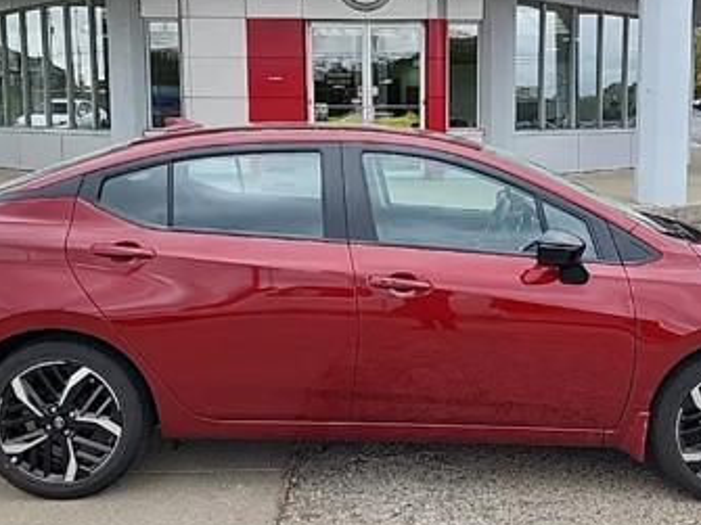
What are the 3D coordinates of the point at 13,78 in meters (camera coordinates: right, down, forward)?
(-6.44, -3.55, 17.86)

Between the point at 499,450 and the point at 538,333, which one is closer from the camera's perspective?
the point at 538,333

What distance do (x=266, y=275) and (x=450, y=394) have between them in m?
0.89

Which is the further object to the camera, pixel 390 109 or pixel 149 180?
pixel 390 109

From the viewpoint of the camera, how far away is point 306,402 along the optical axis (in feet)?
12.4

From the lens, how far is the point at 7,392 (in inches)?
151

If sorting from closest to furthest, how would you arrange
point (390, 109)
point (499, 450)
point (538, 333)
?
1. point (538, 333)
2. point (499, 450)
3. point (390, 109)

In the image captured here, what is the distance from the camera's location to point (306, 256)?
3.69 meters

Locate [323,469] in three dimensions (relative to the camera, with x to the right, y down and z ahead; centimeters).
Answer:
(-12, 93, 413)

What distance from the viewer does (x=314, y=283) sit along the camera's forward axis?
3653mm

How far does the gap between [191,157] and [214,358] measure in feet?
2.83

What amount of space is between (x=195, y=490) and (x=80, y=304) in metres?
0.92

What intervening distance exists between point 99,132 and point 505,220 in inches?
508

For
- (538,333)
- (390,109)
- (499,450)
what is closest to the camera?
(538,333)

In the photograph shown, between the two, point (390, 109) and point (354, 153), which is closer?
point (354, 153)

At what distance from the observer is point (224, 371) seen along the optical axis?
3.77 m

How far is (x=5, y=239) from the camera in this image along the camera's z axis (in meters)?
3.85

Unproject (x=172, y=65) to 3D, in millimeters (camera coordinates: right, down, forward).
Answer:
(-2829, -3159, 14654)

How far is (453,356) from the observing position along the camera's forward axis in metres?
3.62

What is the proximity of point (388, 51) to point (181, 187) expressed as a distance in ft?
36.3

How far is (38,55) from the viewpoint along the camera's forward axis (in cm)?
1706

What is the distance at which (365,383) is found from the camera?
146 inches

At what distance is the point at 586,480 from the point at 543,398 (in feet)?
1.76
